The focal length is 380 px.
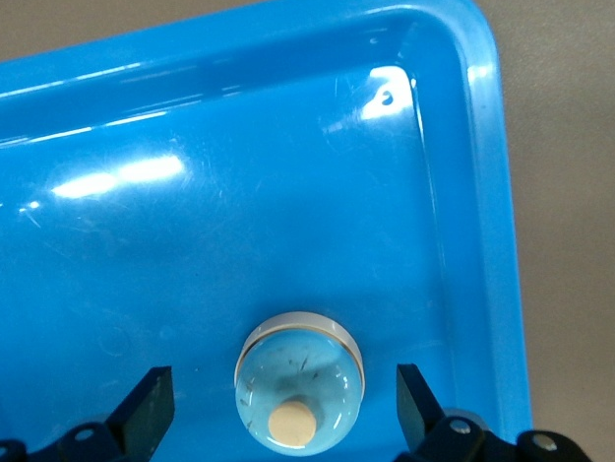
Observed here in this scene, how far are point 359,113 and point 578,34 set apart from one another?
9.9 centimetres

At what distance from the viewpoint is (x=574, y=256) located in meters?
0.18

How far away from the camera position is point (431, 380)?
0.634 feet

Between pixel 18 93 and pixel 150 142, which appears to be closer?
pixel 18 93

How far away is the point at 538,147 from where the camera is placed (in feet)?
0.56

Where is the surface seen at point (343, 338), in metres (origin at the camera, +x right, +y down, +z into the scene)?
(0.017, 0.051, 0.182)

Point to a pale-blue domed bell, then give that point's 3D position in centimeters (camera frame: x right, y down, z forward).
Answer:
(301, 382), at (-0.2, 6.4, 16.0)

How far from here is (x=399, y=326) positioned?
0.19 meters

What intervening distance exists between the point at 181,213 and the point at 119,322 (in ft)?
0.23

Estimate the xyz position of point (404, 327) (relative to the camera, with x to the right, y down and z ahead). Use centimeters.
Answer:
(4.8, 4.8, 18.8)

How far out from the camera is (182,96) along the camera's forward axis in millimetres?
169

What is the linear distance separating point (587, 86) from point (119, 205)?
0.22 m

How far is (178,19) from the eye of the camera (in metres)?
0.17

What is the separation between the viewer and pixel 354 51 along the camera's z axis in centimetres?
15.5

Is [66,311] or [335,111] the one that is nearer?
[335,111]

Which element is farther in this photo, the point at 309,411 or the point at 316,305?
the point at 316,305

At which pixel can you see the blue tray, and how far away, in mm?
(484, 193), 146 mm

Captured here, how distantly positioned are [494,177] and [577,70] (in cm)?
7.1

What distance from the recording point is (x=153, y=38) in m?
0.14
